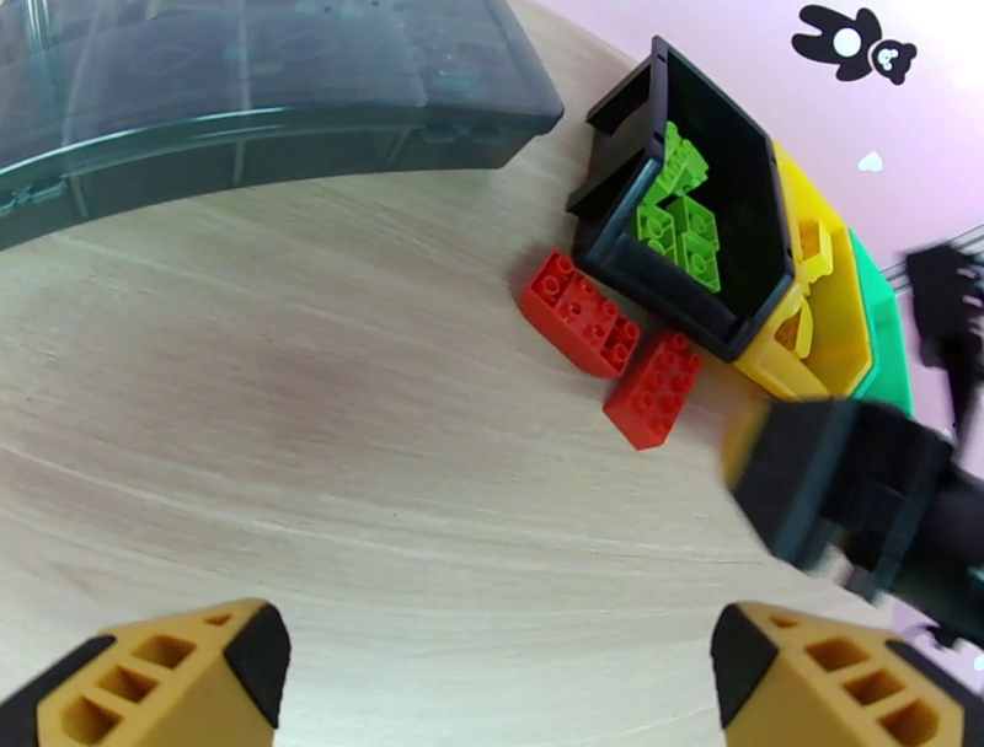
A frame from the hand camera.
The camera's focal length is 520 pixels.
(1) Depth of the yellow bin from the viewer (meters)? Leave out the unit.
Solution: 0.295
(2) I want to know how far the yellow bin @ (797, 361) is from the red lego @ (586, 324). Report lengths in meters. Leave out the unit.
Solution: 0.162
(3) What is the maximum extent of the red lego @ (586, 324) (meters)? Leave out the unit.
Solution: 0.062
